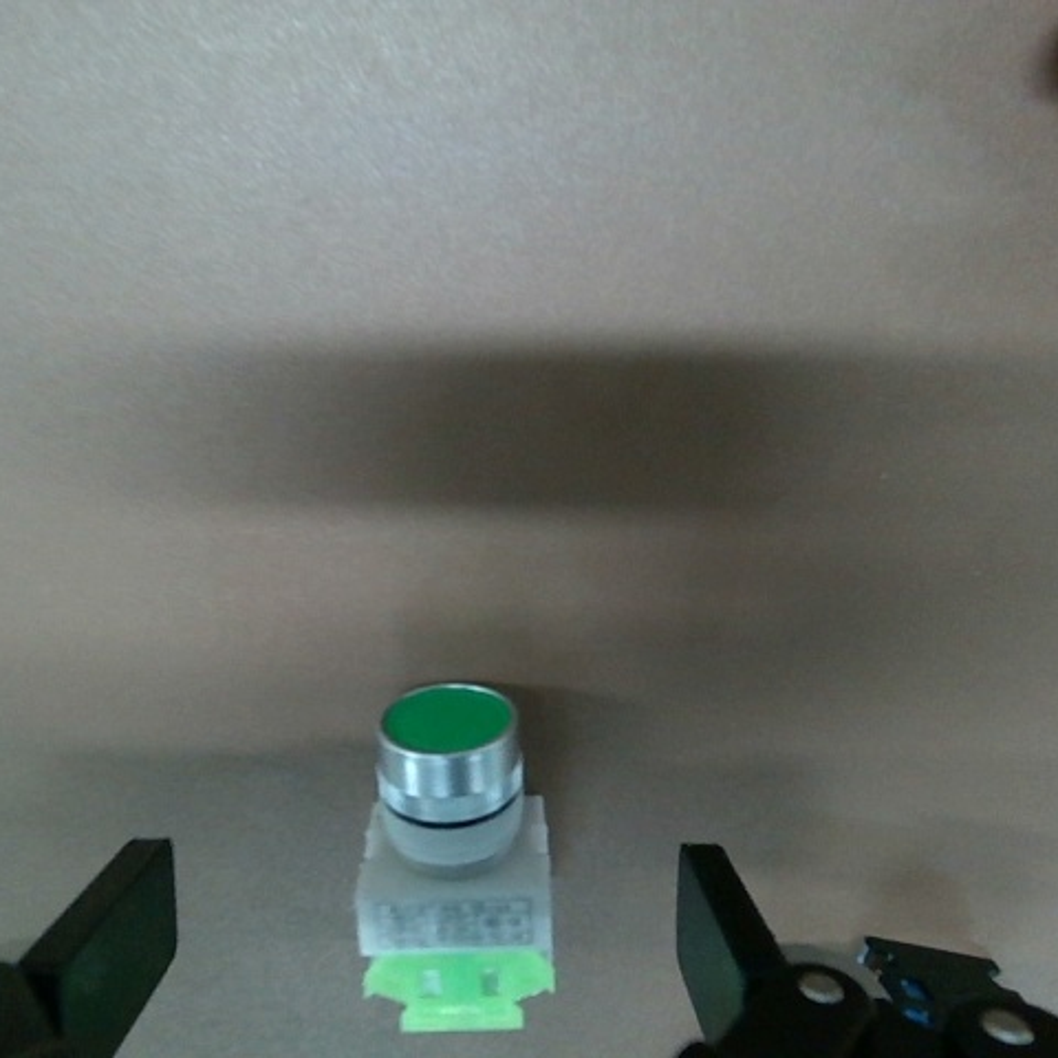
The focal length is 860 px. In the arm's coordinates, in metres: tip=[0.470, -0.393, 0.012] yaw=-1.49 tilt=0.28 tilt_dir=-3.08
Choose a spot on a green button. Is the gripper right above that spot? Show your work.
Green button: at (448, 849)
Spot straight below the gripper: (429, 861)
Offset right in the picture ~ 0.003 m
Offset up in the picture ~ 0.004 m
Picture right, in the arm's axes = (cos(yaw), sin(yaw)) = (cos(-1.49), sin(-1.49)) = (0.081, -0.997)
Picture up, in the arm's axes = (-sin(yaw), cos(yaw)) = (0.997, 0.081)
Move = offset right * picture right + offset up * picture up = 0.003 * (0.081, -0.997) + 0.004 * (0.997, 0.081) = (0.004, -0.003) m
Target = tip + move = (0.470, -0.393) + (0.004, -0.003) = (0.474, -0.396) m
Length of the move = sqrt(0.004**2 + (-0.003)**2) = 0.005 m
Lined up (within 0.02 m)? 0.005 < 0.02, so yes
